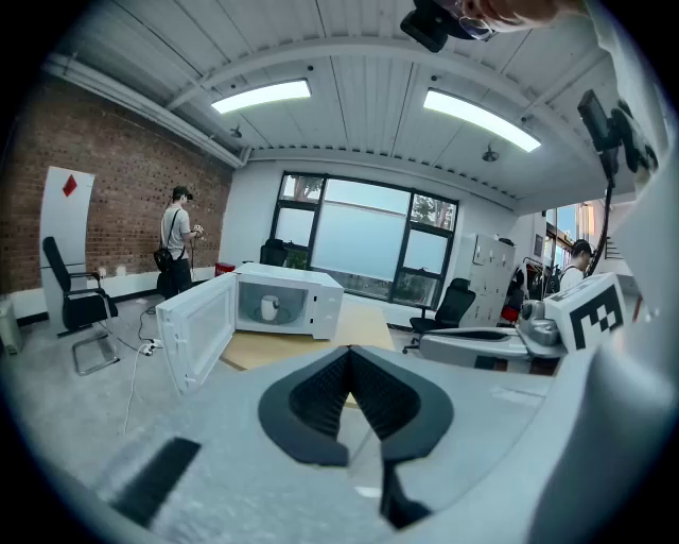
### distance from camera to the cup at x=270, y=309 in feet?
~2.1ft

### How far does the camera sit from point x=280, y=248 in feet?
~8.0ft

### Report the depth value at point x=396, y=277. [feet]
~9.3ft

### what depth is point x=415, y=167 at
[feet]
~7.4ft

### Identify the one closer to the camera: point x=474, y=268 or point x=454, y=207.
Point x=474, y=268

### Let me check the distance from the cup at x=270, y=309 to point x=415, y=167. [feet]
~9.6ft

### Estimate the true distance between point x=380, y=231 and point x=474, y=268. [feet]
~5.5ft

